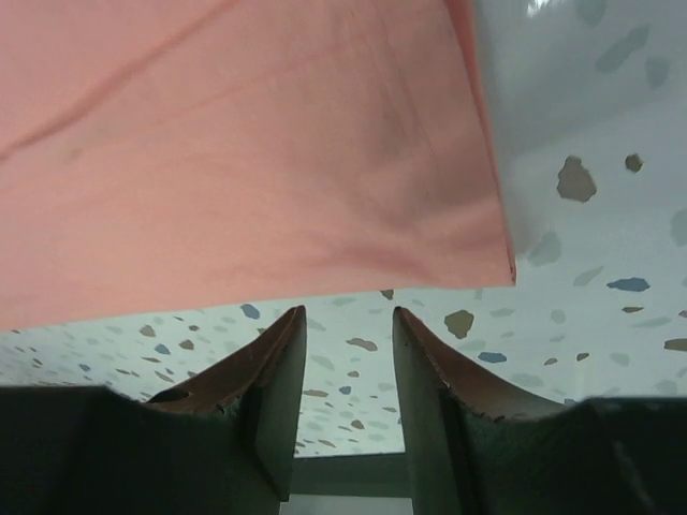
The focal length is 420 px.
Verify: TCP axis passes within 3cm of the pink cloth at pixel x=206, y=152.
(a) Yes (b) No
b
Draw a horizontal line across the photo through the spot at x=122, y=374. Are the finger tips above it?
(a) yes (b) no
a
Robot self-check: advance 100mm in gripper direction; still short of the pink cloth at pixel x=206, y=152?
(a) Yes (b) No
b
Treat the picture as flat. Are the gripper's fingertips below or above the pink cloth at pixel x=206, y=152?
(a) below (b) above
a
